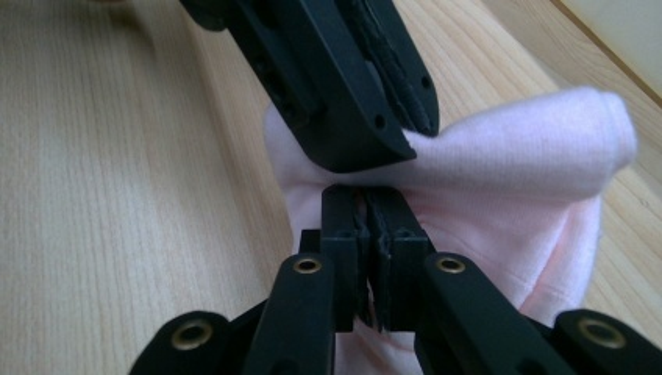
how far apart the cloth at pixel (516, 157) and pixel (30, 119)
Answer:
17cm
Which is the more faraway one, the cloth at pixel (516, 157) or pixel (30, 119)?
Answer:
pixel (30, 119)
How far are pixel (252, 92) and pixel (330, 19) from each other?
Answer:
9cm
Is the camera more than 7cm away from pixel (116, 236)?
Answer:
yes
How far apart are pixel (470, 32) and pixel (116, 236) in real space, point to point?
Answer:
18cm
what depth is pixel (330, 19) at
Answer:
6cm
